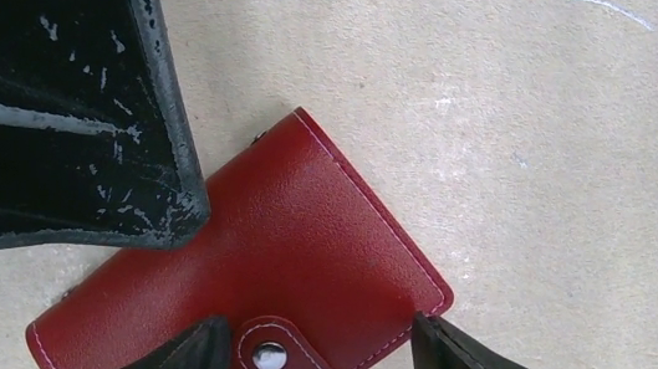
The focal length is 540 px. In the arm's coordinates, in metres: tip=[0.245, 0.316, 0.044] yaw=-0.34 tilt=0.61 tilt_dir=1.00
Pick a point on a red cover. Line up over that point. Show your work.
Red cover: at (304, 262)
Spot straight below the gripper: (313, 326)
Offset right in the picture ≈ -0.003 m
Offset up in the picture ≈ 0.019 m
Picture right, in the arm's axes = (cos(yaw), sin(yaw)) = (cos(-0.34), sin(-0.34)) = (0.943, -0.333)
Picture up, in the arm's axes = (-sin(yaw), cos(yaw)) = (0.333, 0.943)
Move = offset right * picture right + offset up * picture up = -0.003 * (0.943, -0.333) + 0.019 * (0.333, 0.943) = (0.003, 0.019) m
New position = tip + move = (0.245, 0.316) + (0.003, 0.019) = (0.248, 0.335) m
Length of the move = sqrt(0.003^2 + 0.019^2) = 0.019 m
Lined up to begin with (within 0.02 m)? 0.019 < 0.02, so yes
